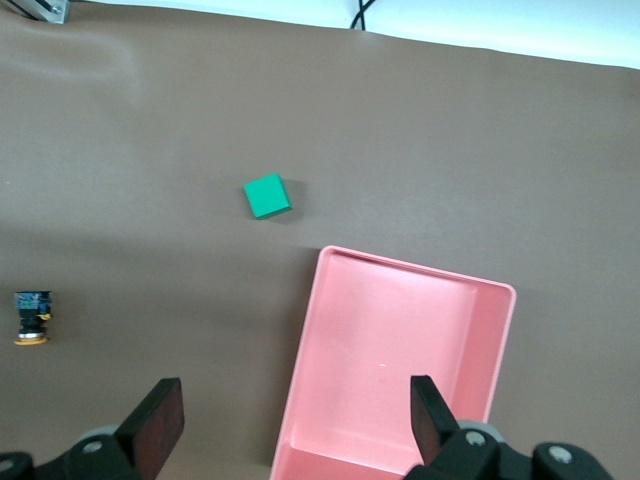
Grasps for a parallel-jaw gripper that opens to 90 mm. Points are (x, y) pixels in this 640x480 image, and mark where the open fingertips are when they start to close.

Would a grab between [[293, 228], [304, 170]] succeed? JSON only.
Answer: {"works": false, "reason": "slips"}

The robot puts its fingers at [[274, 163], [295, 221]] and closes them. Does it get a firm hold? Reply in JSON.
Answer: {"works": true}

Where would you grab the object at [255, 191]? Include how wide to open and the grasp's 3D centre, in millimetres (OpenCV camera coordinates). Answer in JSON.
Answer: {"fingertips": [[247, 206], [294, 189]], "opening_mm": 72, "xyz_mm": [-74, -63, 553]}

